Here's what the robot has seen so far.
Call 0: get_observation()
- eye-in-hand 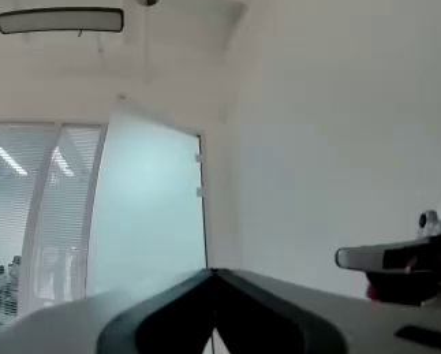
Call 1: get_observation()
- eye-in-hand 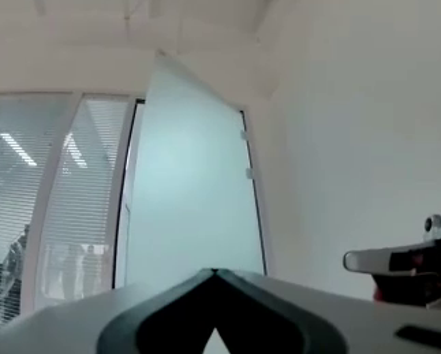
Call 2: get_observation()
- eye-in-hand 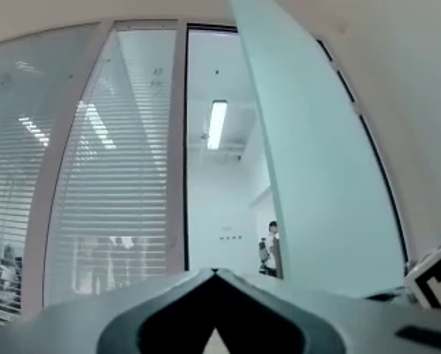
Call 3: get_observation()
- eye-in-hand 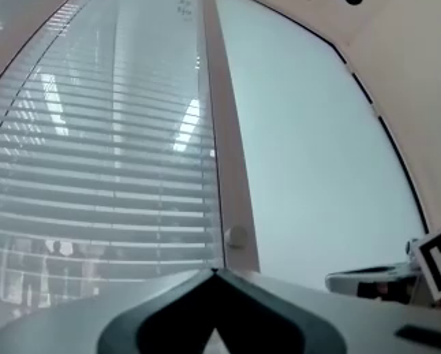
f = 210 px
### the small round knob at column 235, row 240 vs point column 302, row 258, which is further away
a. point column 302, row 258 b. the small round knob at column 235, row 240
a. point column 302, row 258

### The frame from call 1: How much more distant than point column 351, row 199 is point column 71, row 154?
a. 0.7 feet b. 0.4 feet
a. 0.7 feet

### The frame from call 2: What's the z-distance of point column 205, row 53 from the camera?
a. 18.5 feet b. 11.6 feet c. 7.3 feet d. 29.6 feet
c. 7.3 feet

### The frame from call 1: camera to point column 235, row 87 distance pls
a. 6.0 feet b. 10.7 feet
a. 6.0 feet

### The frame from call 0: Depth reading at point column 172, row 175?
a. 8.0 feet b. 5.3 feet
b. 5.3 feet

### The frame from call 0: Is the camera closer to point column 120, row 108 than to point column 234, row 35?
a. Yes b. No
a. Yes

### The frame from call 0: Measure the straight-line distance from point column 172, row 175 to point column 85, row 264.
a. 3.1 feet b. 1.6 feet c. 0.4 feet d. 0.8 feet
a. 3.1 feet

